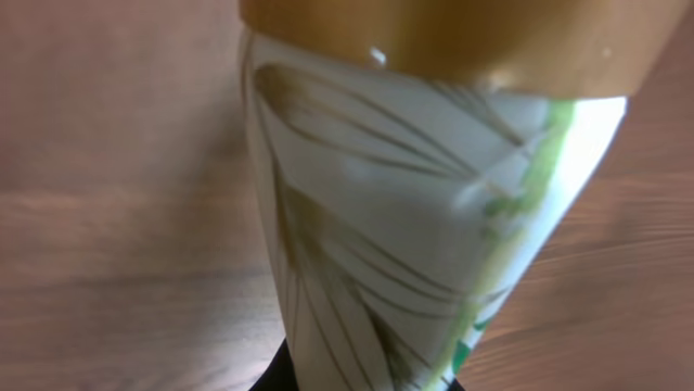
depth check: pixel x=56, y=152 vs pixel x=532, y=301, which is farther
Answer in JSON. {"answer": "pixel x=532, y=301"}
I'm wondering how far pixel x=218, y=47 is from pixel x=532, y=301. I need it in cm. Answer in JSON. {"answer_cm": 41.3}
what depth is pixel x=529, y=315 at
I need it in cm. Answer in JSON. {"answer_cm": 39.8}
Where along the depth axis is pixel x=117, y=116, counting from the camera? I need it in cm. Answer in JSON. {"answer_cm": 27.9}
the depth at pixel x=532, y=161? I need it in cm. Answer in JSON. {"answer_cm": 38.0}
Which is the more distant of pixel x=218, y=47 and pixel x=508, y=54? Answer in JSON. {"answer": "pixel x=508, y=54"}
